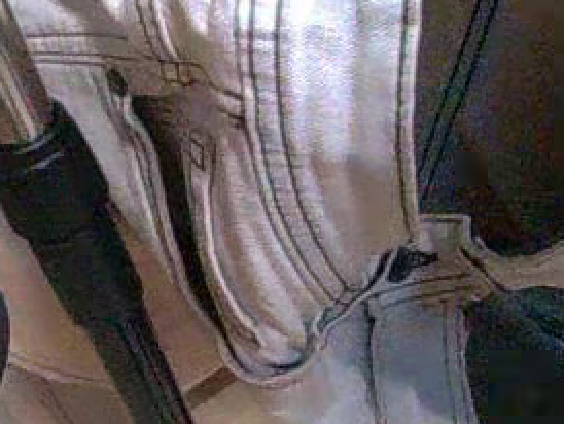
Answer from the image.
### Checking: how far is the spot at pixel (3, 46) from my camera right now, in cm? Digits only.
17.3

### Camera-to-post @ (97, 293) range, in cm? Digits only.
22.6

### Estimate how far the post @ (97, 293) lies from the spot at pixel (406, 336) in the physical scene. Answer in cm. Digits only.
13.3

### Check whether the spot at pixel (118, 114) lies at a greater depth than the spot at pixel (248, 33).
yes

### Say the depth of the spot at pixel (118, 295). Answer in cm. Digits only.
23.1

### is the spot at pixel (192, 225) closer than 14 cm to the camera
no

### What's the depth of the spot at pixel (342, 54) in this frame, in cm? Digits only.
18.4

